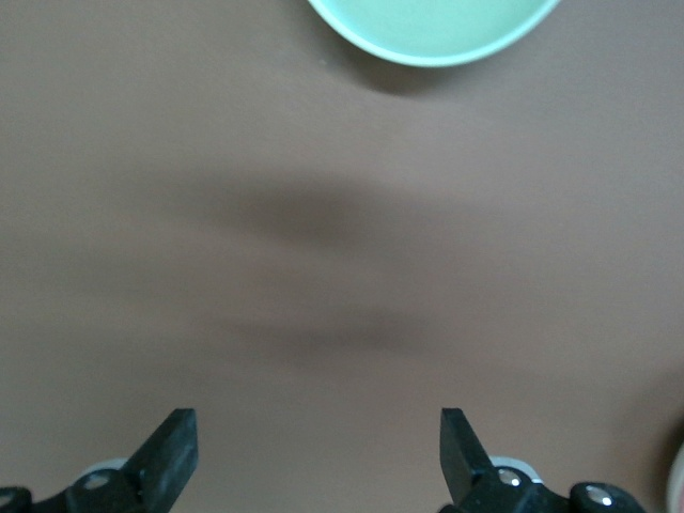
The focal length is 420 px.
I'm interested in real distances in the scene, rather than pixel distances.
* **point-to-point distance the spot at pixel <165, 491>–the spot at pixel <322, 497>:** 22.5 centimeters
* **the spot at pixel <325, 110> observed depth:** 23.8 centimeters
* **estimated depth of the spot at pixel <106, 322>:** 27.6 centimeters
